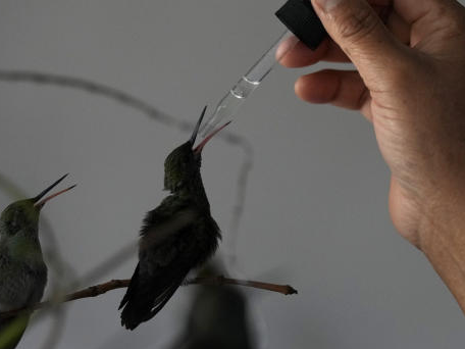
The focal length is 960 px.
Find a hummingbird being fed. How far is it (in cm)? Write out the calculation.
Location: (171, 234)
Opposite edges: (133, 328), (204, 107)
Apparent size = √((204 − 133)² + (328 − 107)²) = 232 px
Real size ≈ 10.2 cm
Depth = focal length × real size ÷ apparent size = 960 × 10.2 ÷ 232 = 42.2 cm
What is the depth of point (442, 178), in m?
0.57
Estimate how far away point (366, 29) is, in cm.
57.0
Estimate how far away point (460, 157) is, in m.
0.58
